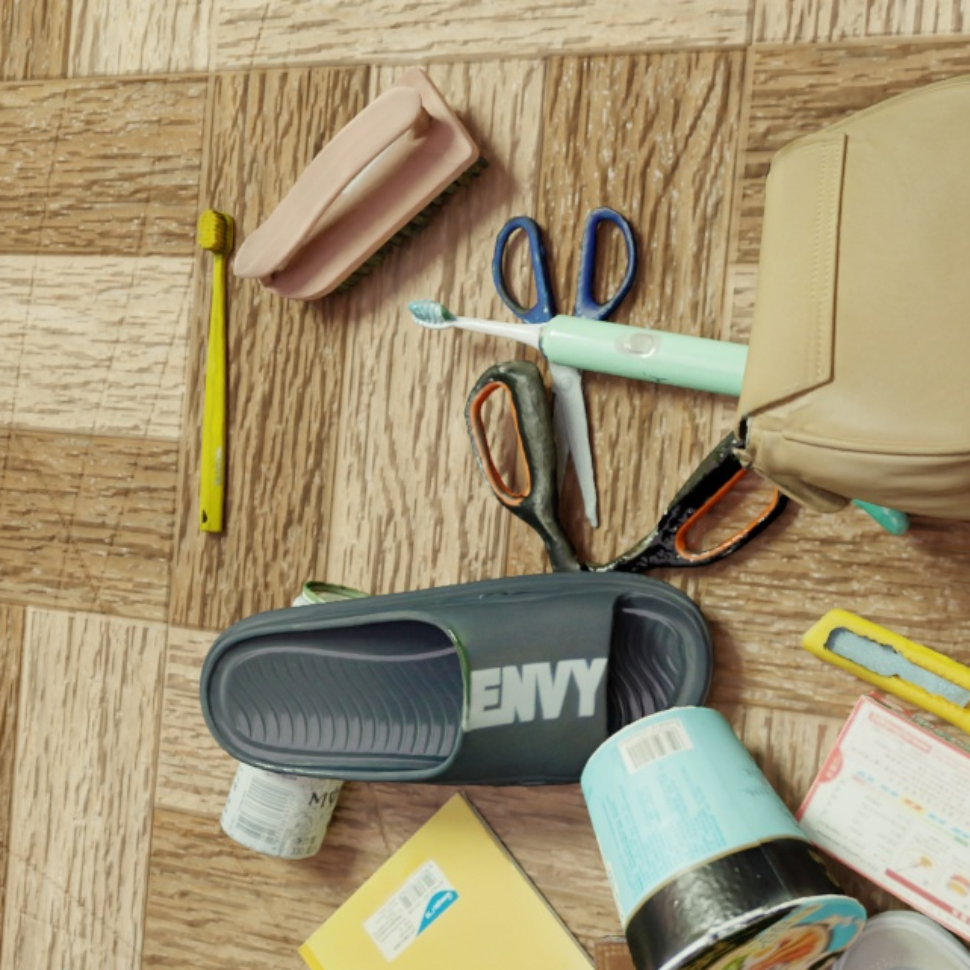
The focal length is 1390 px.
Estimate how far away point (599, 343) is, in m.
0.692
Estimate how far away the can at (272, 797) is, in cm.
76.8
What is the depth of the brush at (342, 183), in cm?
75.0
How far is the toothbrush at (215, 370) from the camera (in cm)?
81.9
